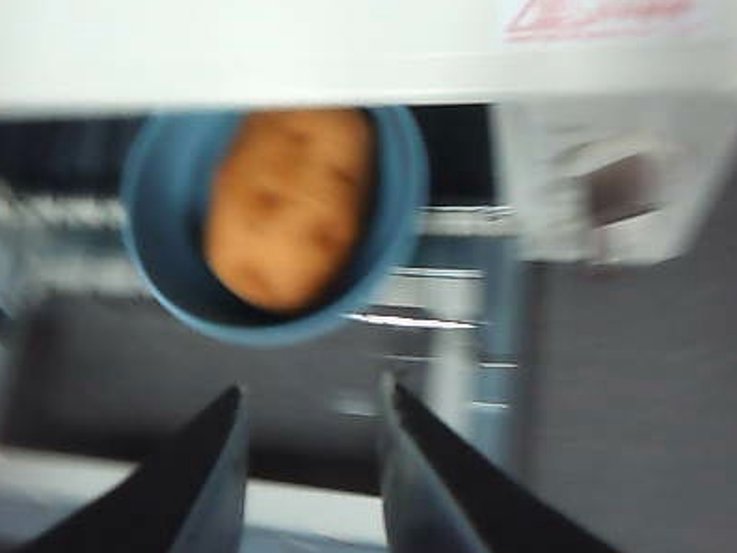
[request] to point at the oven label at column 600, row 8 how must the gripper move in left right and up down
Use a full sentence.
[reply] To center the oven label at column 600, row 8 on the tool axis, the gripper moves 7.8 centimetres right and 4.8 centimetres up.
[request] Tell me the distance from the camera to the oven label at column 600, row 8. Use a full sentence.
[reply] The distance from the camera to the oven label at column 600, row 8 is 23.7 centimetres.
